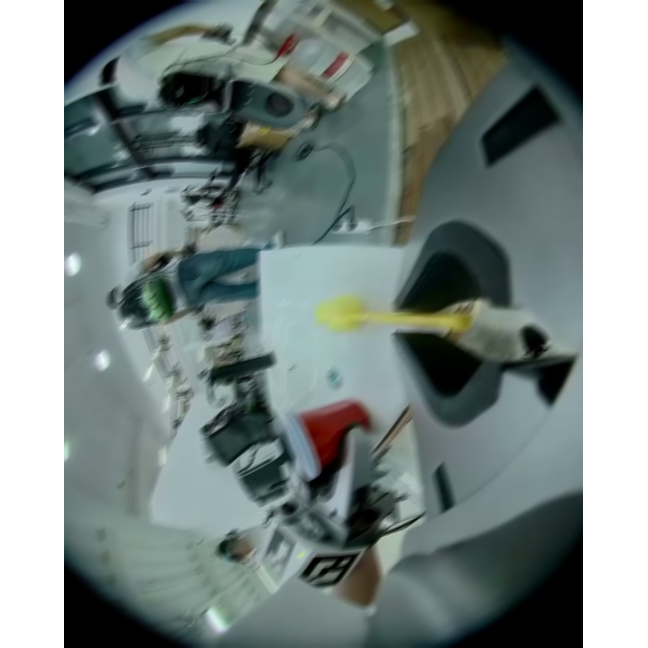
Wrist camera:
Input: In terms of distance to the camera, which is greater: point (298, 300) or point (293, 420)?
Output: Point (298, 300).
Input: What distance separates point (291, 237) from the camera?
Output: 121.6 cm.
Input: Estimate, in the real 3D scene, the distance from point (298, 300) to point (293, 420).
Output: 19.1 cm.
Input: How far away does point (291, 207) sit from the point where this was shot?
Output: 113.7 cm.
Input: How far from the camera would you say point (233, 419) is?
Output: 117.3 cm.
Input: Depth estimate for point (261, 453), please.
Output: 199.8 cm.
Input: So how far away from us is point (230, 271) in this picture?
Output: 122.3 cm.
